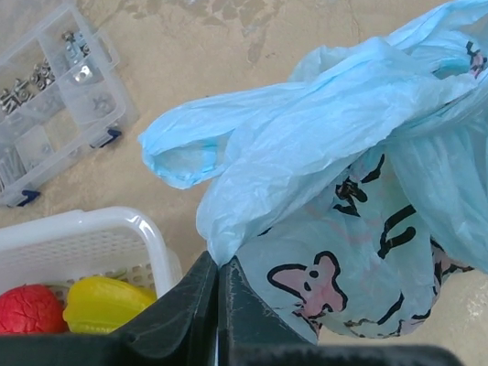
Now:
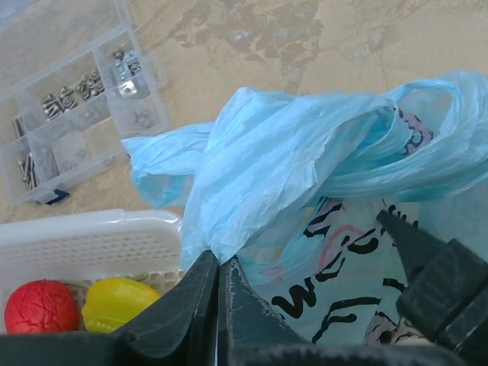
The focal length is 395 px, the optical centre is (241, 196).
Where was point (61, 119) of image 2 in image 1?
[19, 115]
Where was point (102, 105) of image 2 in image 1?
[58, 95]
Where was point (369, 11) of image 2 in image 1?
out of view
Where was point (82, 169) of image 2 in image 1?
[48, 166]
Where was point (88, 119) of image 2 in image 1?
[47, 111]
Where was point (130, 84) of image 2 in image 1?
[84, 68]
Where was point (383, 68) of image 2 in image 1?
[353, 14]
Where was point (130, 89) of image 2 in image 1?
[85, 73]
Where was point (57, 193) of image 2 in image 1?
[26, 194]
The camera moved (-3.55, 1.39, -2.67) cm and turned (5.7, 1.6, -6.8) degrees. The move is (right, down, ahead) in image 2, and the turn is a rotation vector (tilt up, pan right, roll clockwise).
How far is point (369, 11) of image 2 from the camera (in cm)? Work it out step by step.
Same point in image 1: out of view, so can't triangulate
Depth by eye ≈ 40.3 cm
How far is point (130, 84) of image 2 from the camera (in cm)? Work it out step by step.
Same point in image 1: (84, 68)
Lens distortion: small
Corrected for the turn = (84, 68) rotated by (-5.7, -1.6, 6.8) degrees = (90, 91)
Parallax in x = 90 - 130 = -40 px
Pixels from centre = 90 - 241 = -151 px
Depth = (focal length * move right - pixels from centre * move ahead) / parallax = (395 * (-3.55) - (-151) * (-2.67)) / (-40) = (-1402.25 - 403.17) / (-40) = -1805.42 / (-40) = 45.1 cm
